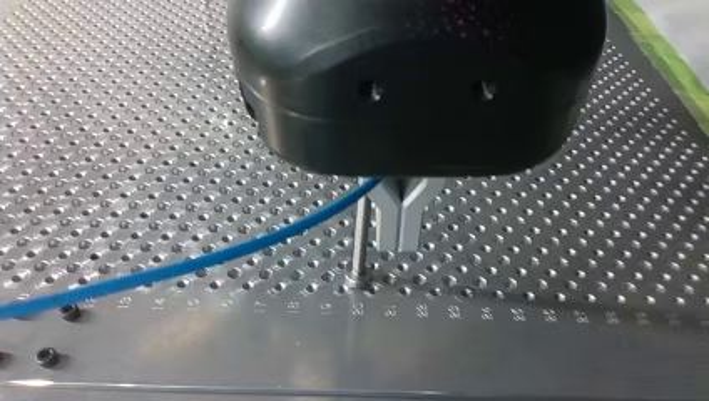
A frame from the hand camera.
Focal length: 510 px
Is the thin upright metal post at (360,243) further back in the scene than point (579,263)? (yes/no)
No
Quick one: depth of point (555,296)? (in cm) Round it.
About 33 centimetres
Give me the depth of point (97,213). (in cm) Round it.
About 36 centimetres
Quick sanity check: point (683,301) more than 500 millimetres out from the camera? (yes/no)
No
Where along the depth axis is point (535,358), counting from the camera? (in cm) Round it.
About 29 centimetres
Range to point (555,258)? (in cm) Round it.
About 35 centimetres
